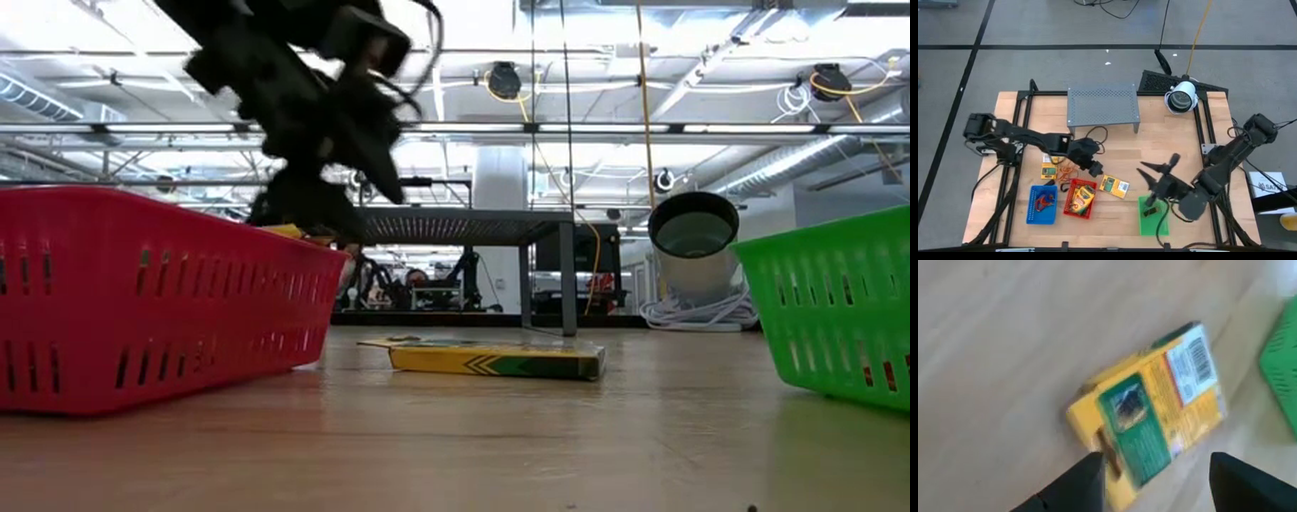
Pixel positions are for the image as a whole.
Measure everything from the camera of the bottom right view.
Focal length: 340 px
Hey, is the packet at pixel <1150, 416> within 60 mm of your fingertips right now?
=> No
